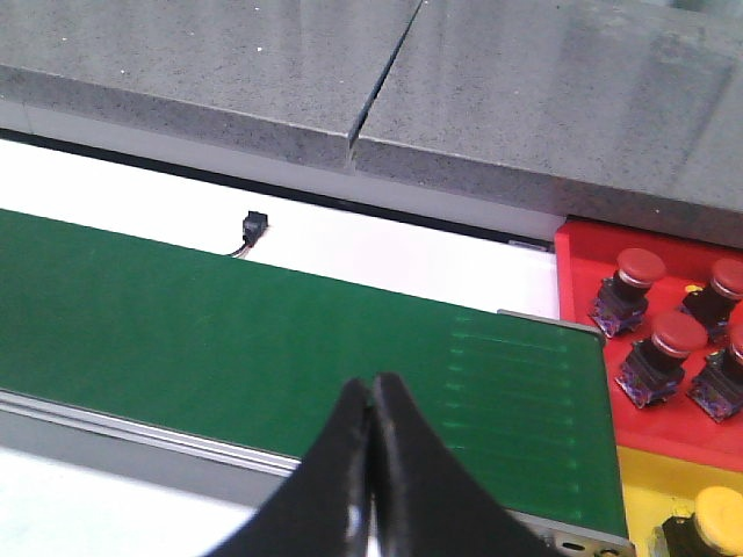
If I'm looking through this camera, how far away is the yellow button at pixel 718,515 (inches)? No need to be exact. 12 inches
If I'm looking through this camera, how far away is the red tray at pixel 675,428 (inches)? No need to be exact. 17 inches
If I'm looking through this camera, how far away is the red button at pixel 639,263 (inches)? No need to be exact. 18 inches
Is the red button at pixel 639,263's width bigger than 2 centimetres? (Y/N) Y
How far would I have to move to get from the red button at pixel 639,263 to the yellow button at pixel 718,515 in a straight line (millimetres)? 203 millimetres
